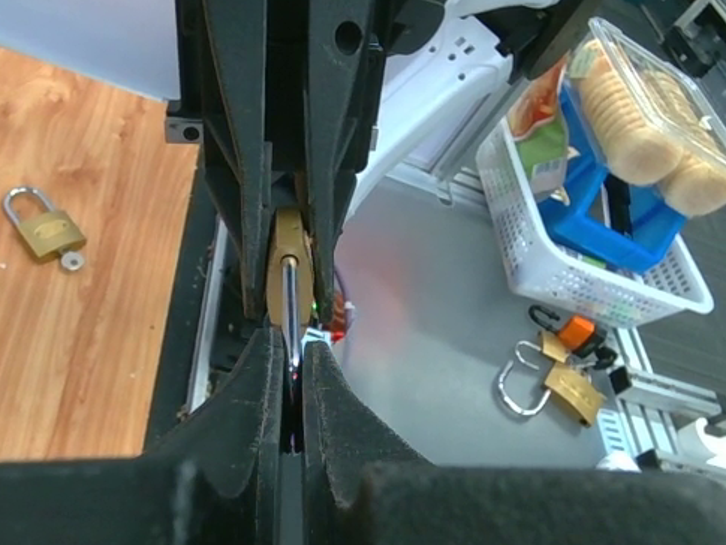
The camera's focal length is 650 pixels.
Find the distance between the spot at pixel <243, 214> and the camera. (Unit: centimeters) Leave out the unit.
18.0
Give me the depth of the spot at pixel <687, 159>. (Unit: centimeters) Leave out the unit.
77.8
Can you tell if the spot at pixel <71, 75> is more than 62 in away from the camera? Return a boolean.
false
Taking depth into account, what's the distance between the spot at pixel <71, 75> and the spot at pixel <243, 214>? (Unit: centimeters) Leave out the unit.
63.1
